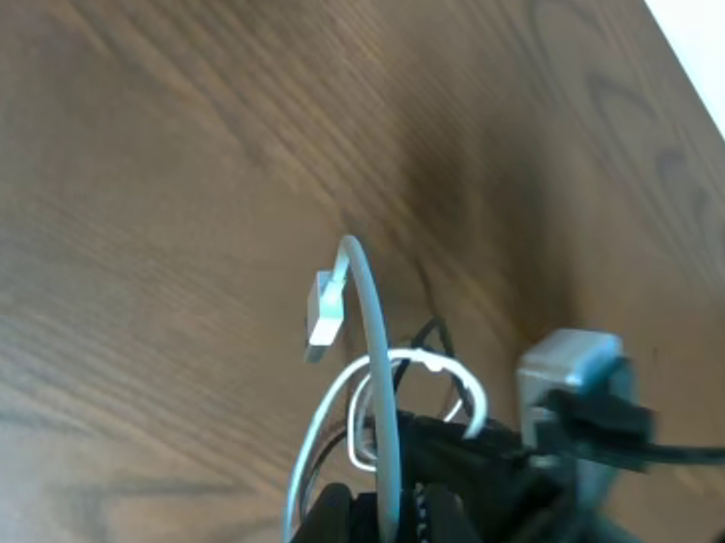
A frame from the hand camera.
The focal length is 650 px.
Tell me which of the surface at column 652, row 480 and the surface at column 204, row 4 is more distant from the lens.
surface at column 652, row 480

how far away is the surface at column 468, row 44 from the camera in this shot
Give it in inches.
19.1

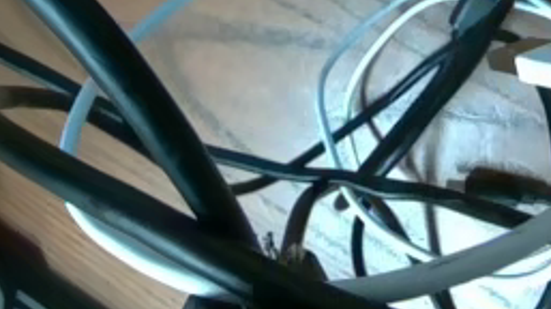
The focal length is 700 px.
how far away is the surface at column 136, row 151 from the camera in this shot
Give it in inches.
14.3

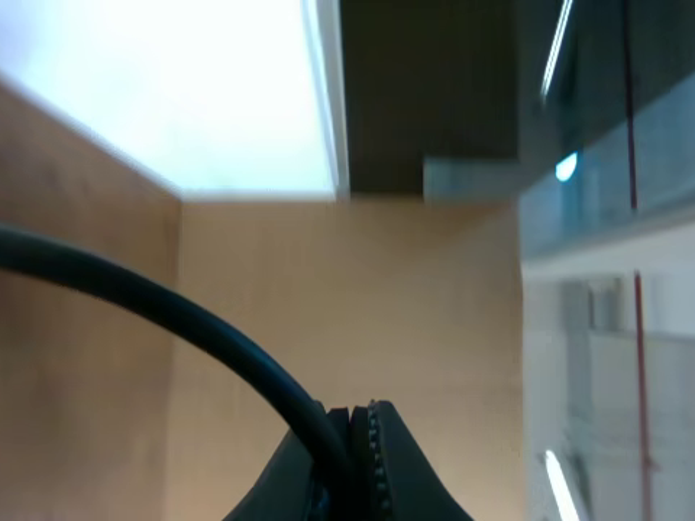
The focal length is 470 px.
how far away is the surface at column 506, row 275 from the camera in this shot
Give it in inches.
40.1

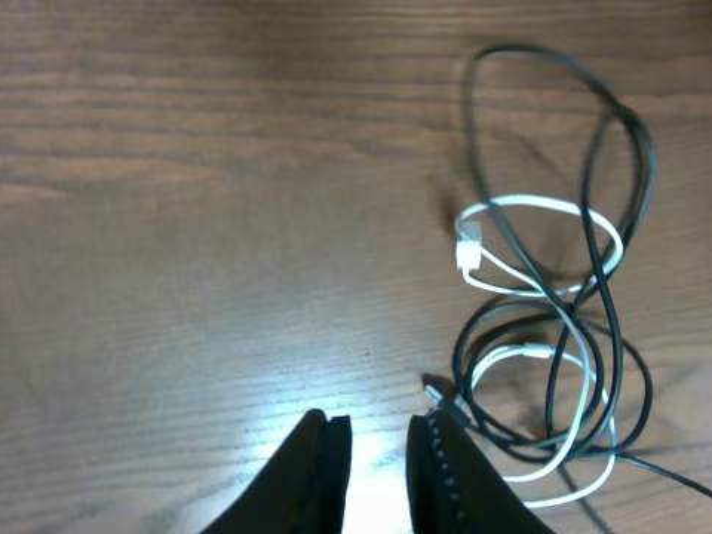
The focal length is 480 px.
how far away is the surface at column 674, row 27 from the camera in this shot
Give it in inches.
13.2

